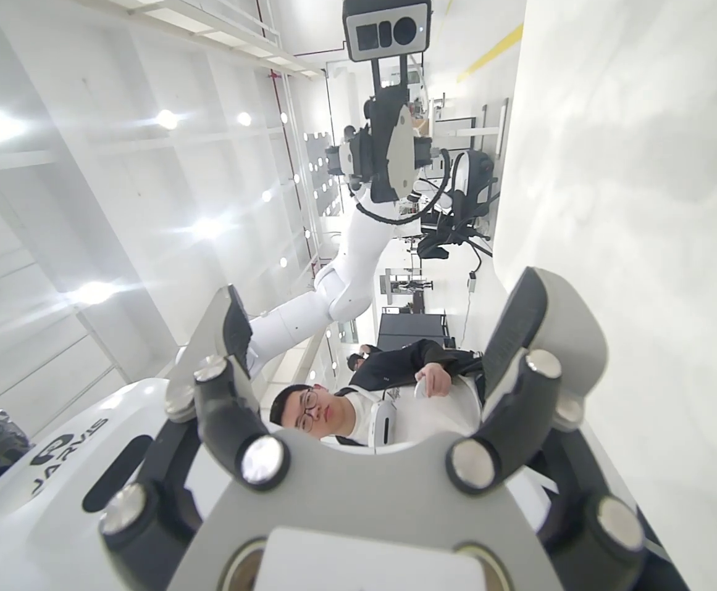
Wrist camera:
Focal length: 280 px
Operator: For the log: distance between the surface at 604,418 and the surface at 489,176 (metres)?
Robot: 2.824 metres
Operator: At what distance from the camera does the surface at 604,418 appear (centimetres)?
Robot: 24.8 centimetres
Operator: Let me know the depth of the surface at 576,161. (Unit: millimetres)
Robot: 264 millimetres
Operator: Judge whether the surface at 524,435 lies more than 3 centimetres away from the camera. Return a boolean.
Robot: true
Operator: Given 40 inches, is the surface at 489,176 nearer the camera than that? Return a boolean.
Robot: false
